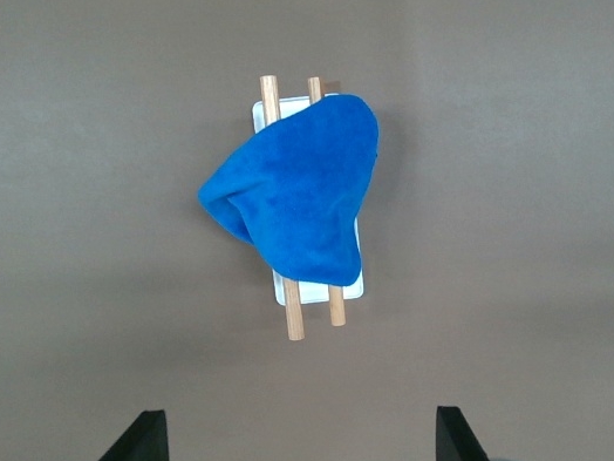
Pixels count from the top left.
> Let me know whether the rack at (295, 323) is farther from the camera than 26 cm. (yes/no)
yes
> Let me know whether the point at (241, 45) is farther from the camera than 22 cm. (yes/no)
yes
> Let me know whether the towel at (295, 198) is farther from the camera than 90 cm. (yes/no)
no
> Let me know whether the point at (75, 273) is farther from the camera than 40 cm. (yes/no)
yes
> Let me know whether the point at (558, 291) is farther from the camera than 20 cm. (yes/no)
yes
